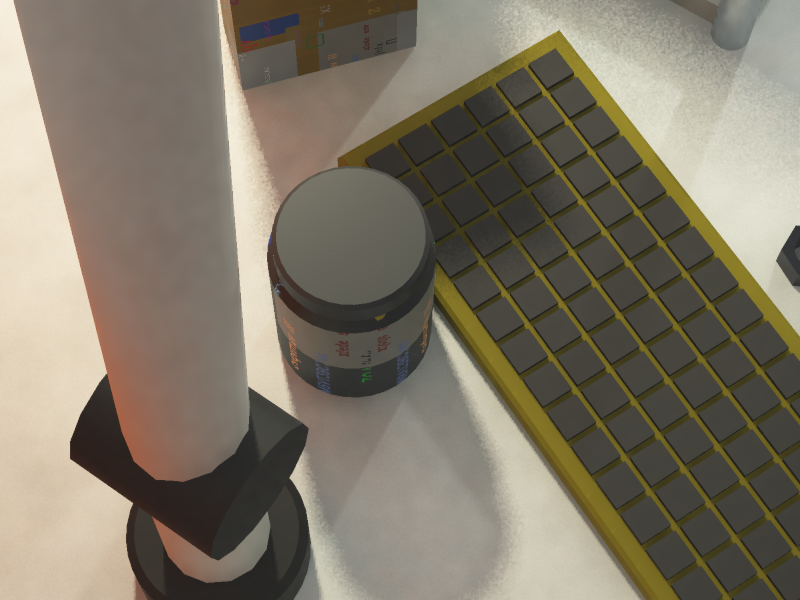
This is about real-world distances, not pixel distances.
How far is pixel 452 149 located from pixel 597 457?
6.60 inches

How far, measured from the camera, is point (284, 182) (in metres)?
0.912

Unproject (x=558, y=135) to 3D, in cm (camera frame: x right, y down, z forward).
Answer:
(7.6, -7.9, 90.4)

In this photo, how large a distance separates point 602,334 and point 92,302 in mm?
356

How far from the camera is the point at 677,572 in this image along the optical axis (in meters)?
0.823

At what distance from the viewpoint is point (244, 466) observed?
66.5cm

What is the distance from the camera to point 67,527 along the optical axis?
2.776 feet

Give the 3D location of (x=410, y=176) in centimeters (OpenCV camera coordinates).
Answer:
(0.5, -5.9, 89.5)

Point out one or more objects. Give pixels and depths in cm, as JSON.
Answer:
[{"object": "jar", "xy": [352, 280], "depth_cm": 77.7}]

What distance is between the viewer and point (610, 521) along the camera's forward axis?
2.739ft

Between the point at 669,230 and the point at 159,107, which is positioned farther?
the point at 669,230

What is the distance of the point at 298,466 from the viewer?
858 mm

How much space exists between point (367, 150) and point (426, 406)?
5.07 inches

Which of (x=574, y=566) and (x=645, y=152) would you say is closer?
(x=574, y=566)

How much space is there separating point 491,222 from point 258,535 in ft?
0.656

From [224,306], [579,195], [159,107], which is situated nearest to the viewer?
[159,107]

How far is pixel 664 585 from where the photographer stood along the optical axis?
824 mm

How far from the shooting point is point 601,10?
950 millimetres
